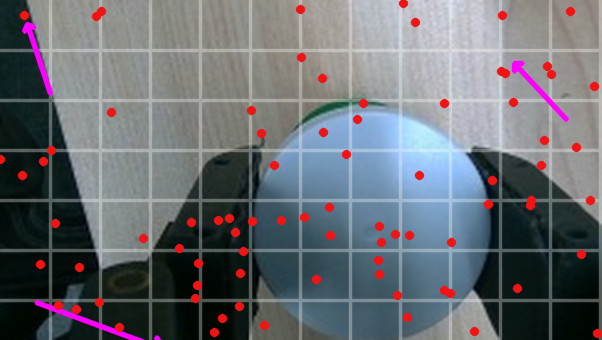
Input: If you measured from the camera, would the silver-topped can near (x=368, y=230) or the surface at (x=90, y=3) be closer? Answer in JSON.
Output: {"result": "silver-topped can near (x=368, y=230)"}
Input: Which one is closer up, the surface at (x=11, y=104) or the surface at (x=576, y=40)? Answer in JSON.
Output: {"result": "surface at (x=576, y=40)"}
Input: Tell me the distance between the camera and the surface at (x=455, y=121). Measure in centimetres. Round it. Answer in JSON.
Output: {"result_cm": 15}
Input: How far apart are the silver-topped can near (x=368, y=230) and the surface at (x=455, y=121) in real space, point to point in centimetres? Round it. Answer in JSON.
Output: {"result_cm": 7}
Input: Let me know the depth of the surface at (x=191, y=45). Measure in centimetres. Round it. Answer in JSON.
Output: {"result_cm": 15}
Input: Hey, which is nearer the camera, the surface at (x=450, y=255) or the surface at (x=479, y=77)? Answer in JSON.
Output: {"result": "surface at (x=450, y=255)"}
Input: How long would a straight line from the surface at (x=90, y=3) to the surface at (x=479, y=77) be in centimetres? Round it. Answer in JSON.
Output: {"result_cm": 11}
